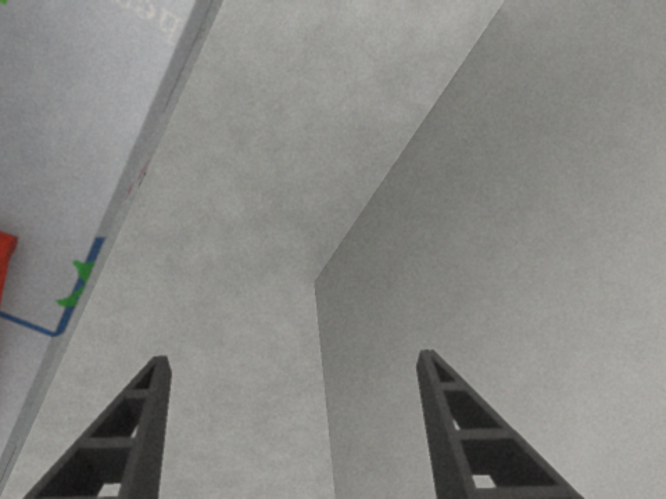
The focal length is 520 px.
Q: Depth to the surface at (253,268), please.
A: About 40.5 inches.
Q: What's the z-distance of the surface at (419,485) from the camera?
A: Approximately 19.9 inches.
Q: What's the range from the camera to the surface at (321,297)?
A: I'd estimate 38.5 inches.
Q: From this vantage point, how far off is the surface at (534,262)?
A: It's roughly 19.9 inches from the lens.
Q: If I'm looking through this camera, how far away is the surface at (305,383)?
A: About 46.6 inches from the camera.
